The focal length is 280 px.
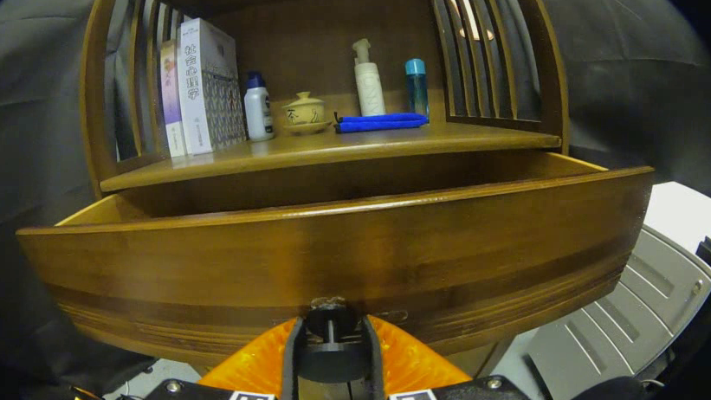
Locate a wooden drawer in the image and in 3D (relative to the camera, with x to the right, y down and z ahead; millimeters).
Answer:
[332,262], at (-11, 35, 136)

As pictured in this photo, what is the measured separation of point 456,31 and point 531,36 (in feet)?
0.71

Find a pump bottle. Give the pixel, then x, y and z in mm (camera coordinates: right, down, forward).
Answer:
[368, 80], at (26, -238, 456)

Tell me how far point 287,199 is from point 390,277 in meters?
0.25

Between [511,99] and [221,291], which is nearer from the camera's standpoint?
[221,291]

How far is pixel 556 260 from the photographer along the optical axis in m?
0.15

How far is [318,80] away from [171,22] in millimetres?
338

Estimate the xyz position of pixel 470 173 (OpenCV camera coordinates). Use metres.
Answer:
(0.163, -0.043, 0.376)

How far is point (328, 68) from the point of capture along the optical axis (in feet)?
1.70

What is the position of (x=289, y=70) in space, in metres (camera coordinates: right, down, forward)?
(-0.129, -0.304, 0.513)

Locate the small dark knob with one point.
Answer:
(329, 345)

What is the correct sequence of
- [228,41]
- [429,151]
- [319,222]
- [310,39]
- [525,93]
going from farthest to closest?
1. [310,39]
2. [228,41]
3. [525,93]
4. [429,151]
5. [319,222]

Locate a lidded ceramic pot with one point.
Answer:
(304,113)

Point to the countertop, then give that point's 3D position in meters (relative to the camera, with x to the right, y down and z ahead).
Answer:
(324,145), at (-0.030, -0.061, 0.271)

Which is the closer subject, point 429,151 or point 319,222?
point 319,222

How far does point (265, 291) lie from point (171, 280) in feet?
0.19

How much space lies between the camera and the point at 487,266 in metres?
0.15

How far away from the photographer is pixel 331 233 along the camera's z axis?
5.15 inches

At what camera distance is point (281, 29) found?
479 millimetres

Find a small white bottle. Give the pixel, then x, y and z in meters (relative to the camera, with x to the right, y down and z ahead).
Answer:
(257,108), at (-0.155, -0.170, 0.417)

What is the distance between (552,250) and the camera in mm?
149

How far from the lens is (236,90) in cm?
46.9

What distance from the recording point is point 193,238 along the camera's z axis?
126 millimetres
